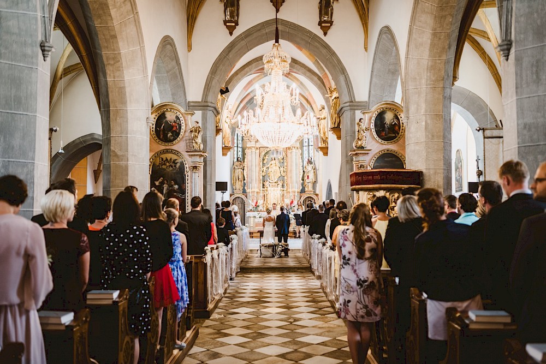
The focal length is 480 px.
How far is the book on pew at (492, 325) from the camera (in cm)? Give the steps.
Endpoints: (465, 323), (515, 327)
Actual size ≈ 26.7 cm
Apparent size = sqrt((515 - 465)^2 + (327 - 323)^2) = 50 px
Distance = focal length * actual size / apparent size = 480 * 26.7 / 50 = 256.3 cm
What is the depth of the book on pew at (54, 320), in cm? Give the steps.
Endpoints: (38, 317), (73, 319)
Actual size ≈ 18.5 cm
Apparent size = sqrt((73 - 38)^2 + (319 - 317)^2) = 35 px
Distance = focal length * actual size / apparent size = 480 * 18.5 / 35 = 253.7 cm
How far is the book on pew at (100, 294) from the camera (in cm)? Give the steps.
Endpoints: (86, 294), (118, 295)
Actual size ≈ 19.9 cm
Apparent size = sqrt((118 - 86)^2 + (295 - 294)^2) = 32 px
Distance = focal length * actual size / apparent size = 480 * 19.9 / 32 = 298.5 cm
